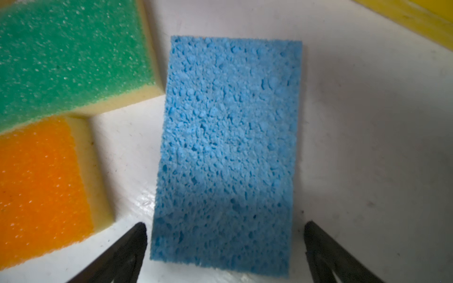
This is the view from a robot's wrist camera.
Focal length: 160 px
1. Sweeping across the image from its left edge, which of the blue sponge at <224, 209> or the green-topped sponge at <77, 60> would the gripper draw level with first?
the green-topped sponge
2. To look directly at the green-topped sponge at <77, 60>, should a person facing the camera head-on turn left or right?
right
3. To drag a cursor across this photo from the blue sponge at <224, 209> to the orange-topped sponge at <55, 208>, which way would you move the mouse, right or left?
left
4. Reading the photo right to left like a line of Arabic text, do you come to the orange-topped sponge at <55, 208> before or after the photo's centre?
after
